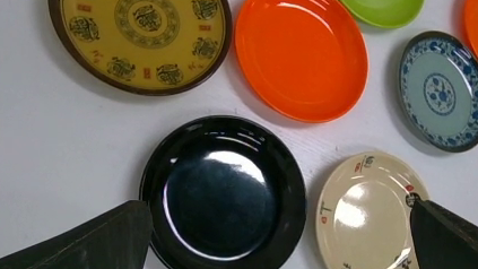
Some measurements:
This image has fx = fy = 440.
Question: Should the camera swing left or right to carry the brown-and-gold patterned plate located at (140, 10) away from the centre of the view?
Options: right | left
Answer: right

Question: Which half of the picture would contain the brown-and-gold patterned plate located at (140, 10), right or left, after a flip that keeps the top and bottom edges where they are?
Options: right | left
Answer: right

